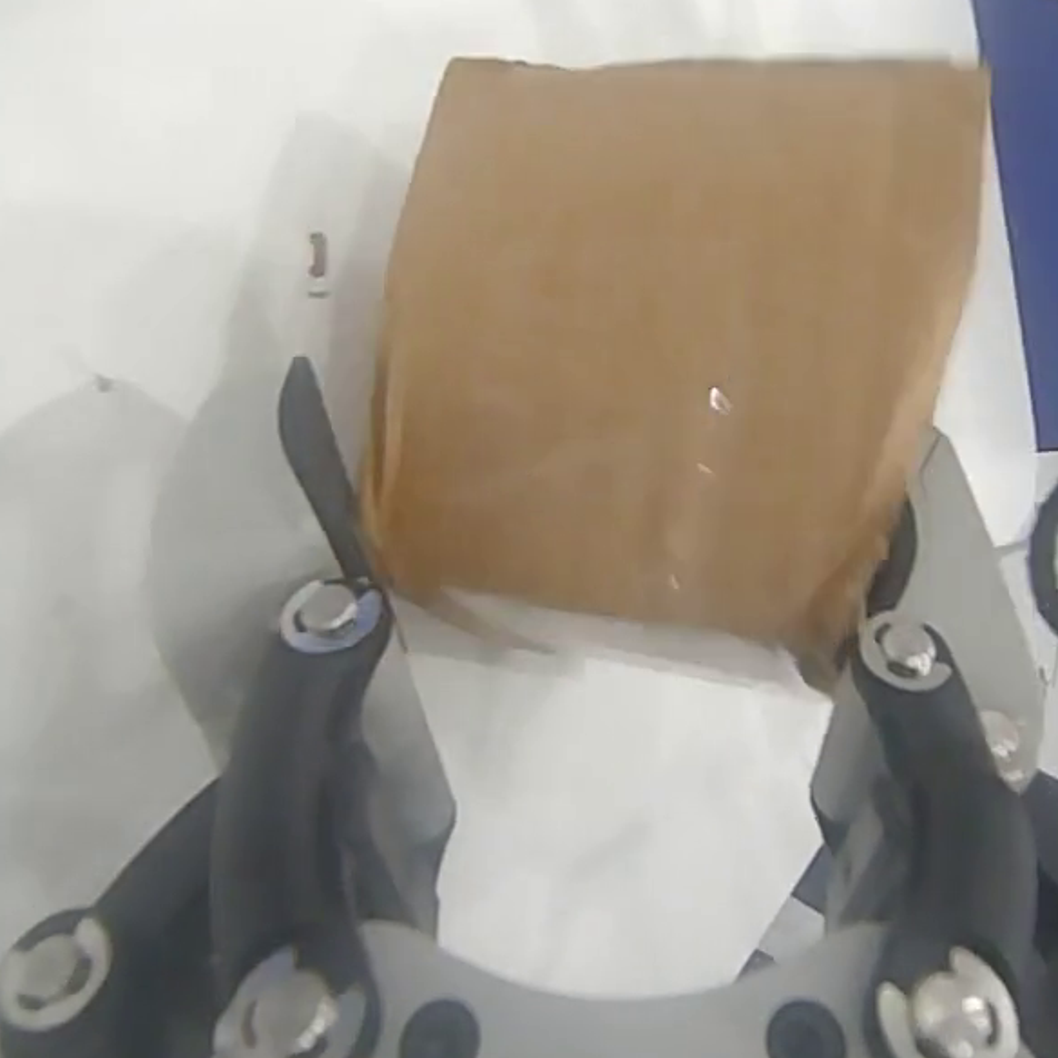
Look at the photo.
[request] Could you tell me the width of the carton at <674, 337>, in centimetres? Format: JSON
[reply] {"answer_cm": 7.3}
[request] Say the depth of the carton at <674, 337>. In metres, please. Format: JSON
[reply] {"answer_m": 0.109}
